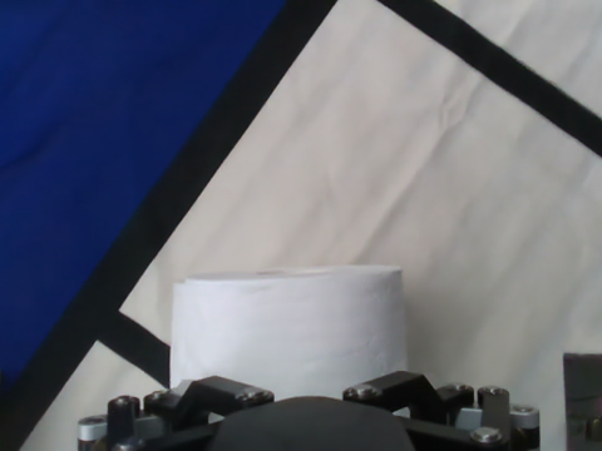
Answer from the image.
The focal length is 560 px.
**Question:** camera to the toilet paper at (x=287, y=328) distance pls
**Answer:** 238 millimeters

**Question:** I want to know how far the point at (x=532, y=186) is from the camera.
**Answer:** 347 millimeters

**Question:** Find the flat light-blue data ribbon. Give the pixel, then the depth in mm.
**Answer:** This image doesn't seem to have a flat light-blue data ribbon in it.

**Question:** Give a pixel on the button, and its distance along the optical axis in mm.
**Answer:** I'd need a view that shows the button, and this one doesn't.

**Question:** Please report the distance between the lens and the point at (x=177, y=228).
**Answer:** 343 millimeters

